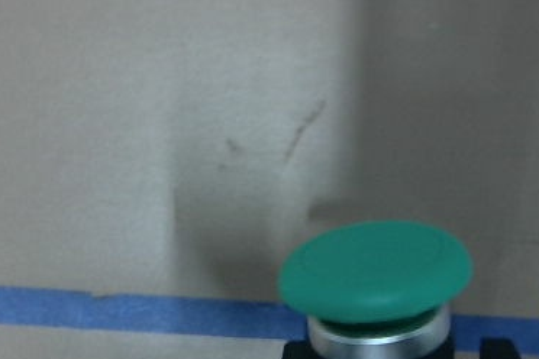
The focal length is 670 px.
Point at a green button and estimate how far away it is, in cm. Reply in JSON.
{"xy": [371, 271], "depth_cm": 14.6}
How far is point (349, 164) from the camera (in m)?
0.167
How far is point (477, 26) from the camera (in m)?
0.162
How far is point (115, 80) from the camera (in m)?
0.163
